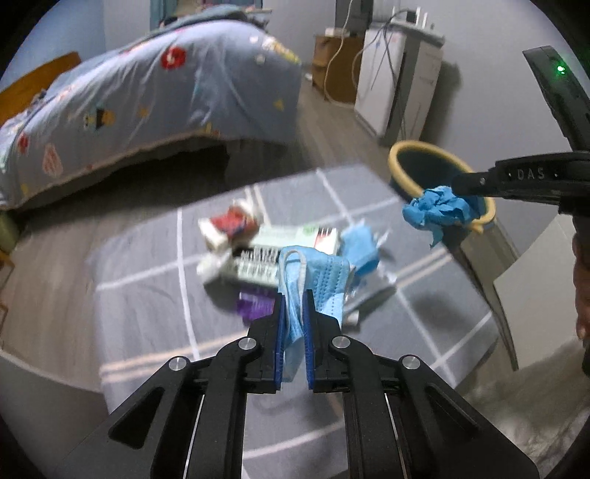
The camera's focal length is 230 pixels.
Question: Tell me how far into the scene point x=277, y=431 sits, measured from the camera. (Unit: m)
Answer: Approximately 0.16 m.

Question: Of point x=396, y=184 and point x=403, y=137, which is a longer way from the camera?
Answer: Point x=403, y=137.

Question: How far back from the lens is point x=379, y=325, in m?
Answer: Approximately 0.23 m.

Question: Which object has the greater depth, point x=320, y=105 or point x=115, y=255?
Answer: Point x=320, y=105.

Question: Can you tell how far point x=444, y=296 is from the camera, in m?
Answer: Approximately 0.25 m.

